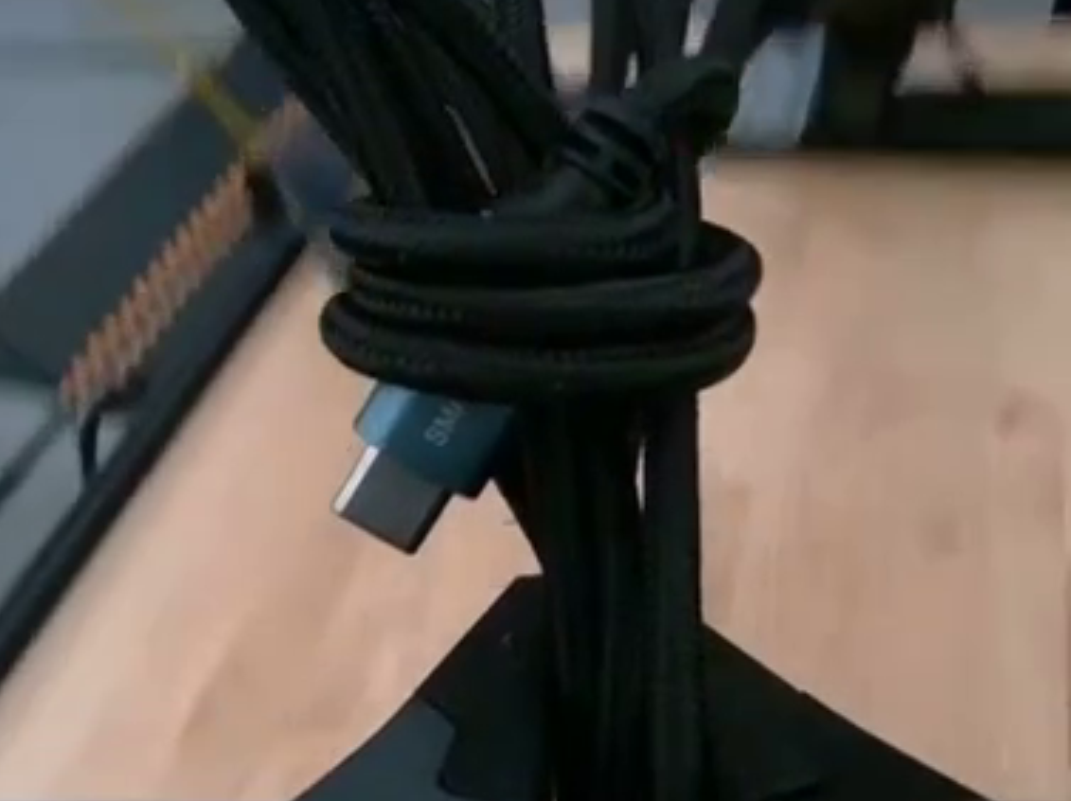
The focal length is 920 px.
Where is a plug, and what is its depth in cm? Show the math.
Location: (427, 433)
Opposite edges: (365, 454), (482, 487)
Span in the image = sqrt((482 - 365)^2 + (487 - 454)^2) = 122 px
Real span: about 1.1 cm
Depth = focal length * real span / span in the image = 920 * 1.1 / 122 = 8.3 cm
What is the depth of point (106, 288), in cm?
219.3
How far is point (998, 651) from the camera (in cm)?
39.4
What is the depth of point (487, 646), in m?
0.086
